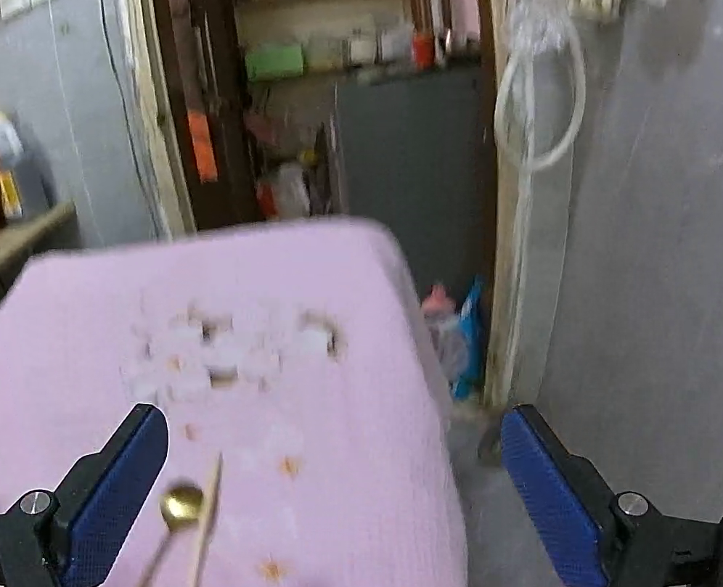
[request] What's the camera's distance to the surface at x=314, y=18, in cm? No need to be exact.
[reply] 179 cm.
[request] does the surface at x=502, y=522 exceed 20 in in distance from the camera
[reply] Yes.
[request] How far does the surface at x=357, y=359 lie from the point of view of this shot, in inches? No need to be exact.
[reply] 13 in.
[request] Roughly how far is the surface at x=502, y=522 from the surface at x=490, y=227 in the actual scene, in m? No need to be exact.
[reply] 0.69 m.
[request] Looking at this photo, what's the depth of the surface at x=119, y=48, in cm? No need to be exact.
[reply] 67 cm.
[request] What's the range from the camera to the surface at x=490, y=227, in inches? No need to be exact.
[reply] 40 in.
